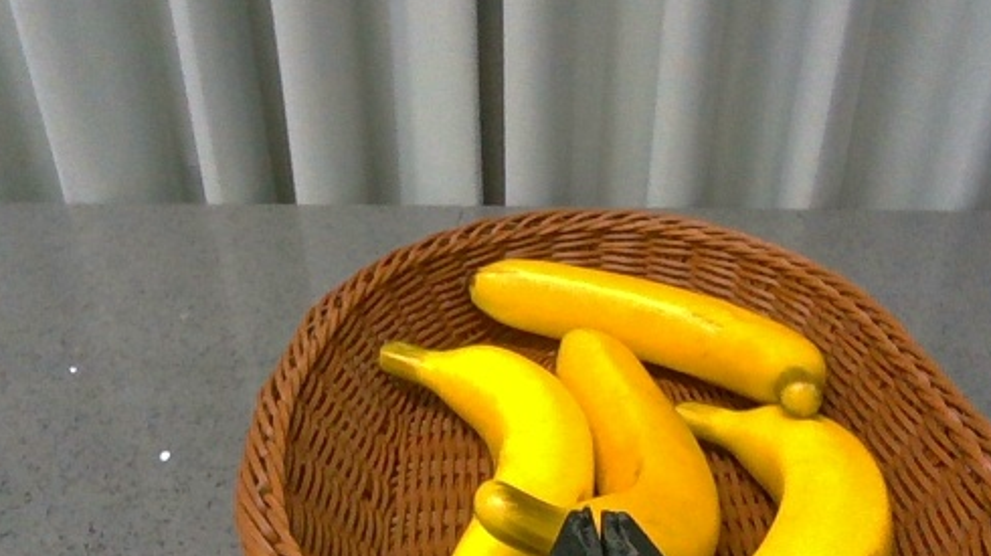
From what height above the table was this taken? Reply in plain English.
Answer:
The camera is at 0.228 metres.
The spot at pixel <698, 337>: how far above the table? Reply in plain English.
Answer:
Its height is 0.046 metres.
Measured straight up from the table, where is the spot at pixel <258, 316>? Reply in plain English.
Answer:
Its height is 0.000 metres.
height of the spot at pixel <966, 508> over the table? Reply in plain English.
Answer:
It's 0.054 metres up.
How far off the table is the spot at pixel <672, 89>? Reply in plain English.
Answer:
Its height is 0.088 metres.
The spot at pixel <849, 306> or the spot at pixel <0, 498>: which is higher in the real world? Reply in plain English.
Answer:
The spot at pixel <849, 306> is higher.
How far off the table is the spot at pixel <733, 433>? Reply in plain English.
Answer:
Its height is 0.030 metres.
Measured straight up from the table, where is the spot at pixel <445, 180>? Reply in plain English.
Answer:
Its height is 0.016 metres.
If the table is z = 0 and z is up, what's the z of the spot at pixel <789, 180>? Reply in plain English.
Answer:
It's 0.018 metres up.
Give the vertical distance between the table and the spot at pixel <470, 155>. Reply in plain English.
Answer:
It's 0.038 metres up.
